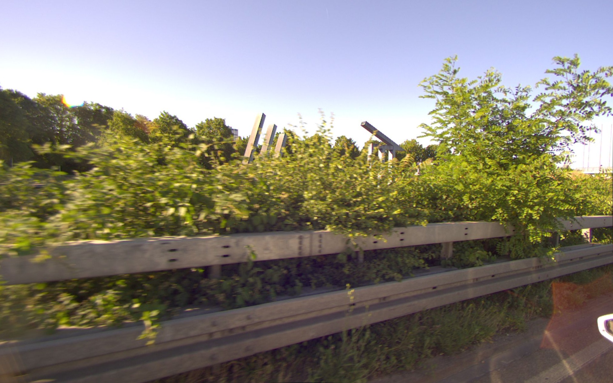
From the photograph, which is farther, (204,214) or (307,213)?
(307,213)

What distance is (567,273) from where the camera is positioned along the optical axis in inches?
193

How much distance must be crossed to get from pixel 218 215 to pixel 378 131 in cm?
6465

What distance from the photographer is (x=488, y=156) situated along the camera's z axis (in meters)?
4.14

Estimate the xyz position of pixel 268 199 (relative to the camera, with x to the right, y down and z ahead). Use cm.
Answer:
(-36, 5, 283)

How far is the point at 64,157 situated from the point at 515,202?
4403 millimetres

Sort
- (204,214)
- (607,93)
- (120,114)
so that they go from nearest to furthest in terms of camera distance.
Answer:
(204,214), (607,93), (120,114)

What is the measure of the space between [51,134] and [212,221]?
298 ft

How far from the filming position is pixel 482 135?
4.04 meters

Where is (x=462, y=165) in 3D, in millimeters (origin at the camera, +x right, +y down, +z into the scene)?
(1782, -316, 3643)

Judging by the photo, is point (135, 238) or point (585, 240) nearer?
point (135, 238)

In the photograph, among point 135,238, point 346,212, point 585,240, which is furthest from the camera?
point 585,240

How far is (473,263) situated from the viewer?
3.35 metres

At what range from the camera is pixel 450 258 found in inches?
139

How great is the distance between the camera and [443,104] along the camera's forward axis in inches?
174

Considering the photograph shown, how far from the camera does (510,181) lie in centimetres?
359

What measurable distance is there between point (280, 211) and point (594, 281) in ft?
16.3

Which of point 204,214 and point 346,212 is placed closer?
point 204,214

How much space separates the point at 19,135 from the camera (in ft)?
113

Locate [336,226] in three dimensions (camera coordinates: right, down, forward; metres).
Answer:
(0.23, 0.27, 2.64)

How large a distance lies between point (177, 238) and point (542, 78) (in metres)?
3.42

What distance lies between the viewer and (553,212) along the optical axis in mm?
3488

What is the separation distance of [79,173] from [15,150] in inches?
1706
